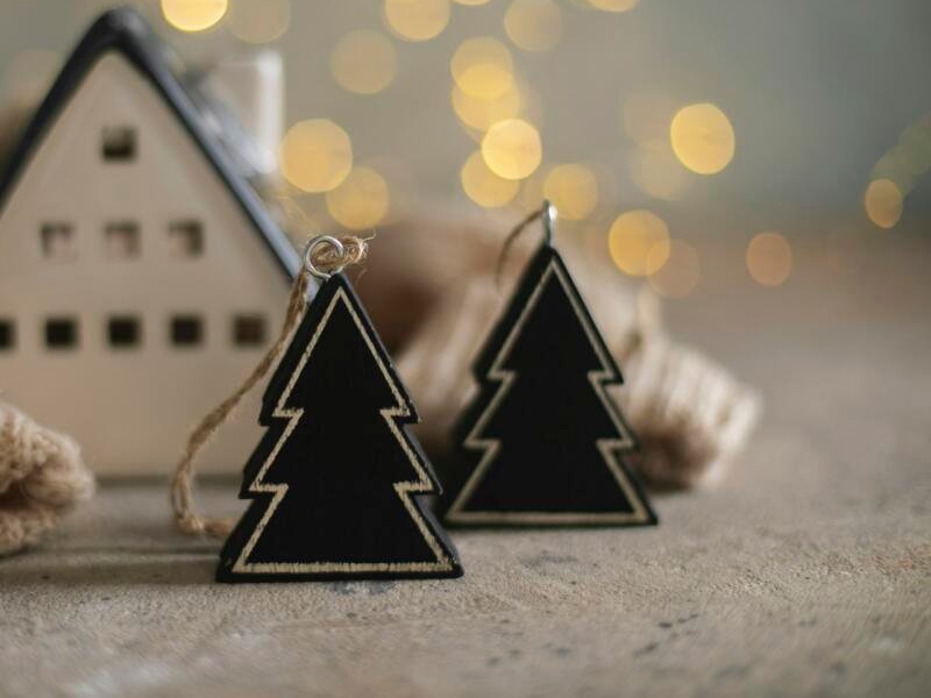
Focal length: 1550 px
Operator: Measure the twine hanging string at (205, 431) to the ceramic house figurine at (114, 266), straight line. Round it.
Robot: Estimated: 8 cm.
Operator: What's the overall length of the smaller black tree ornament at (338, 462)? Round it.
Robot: It comes to about 8 cm.
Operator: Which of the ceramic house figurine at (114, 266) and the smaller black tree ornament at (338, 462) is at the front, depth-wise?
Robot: The smaller black tree ornament is nearer.
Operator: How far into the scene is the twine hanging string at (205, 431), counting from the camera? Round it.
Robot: Estimated at 37 cm.
